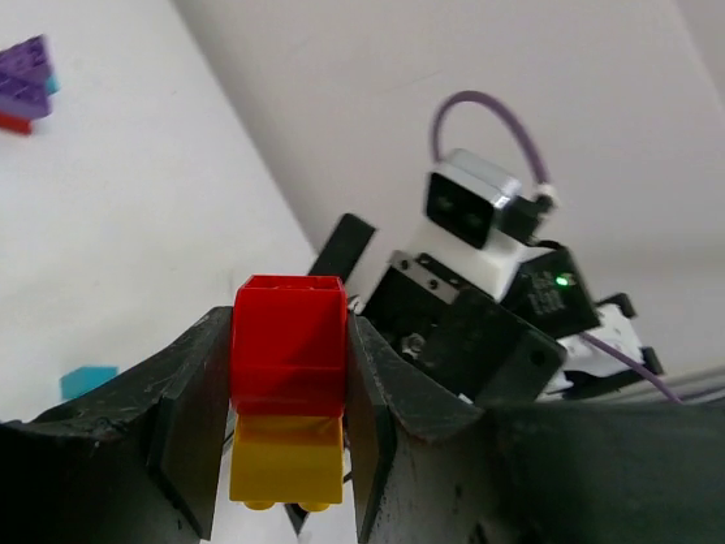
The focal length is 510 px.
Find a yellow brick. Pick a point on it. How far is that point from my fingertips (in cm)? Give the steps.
Where the fingertips would meet: at (287, 324), depth ≈ 14.9 cm
Yellow brick: at (287, 461), depth ≈ 14.5 cm
Forward = object depth − fingertip depth = 14.5 − 14.9 = -0.4 cm
Right of the fingertips ≈ 0.0 cm
Down from the fingertips ≈ 3.9 cm
Total distance = √(forward² + right² + down²) = √((-0.4)² + 0.0² + 3.9²) = 3.9 cm
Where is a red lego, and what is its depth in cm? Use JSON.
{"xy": [289, 318], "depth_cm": 14.2}
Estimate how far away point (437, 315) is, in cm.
28.5
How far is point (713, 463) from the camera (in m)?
0.03
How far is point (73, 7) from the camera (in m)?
0.59
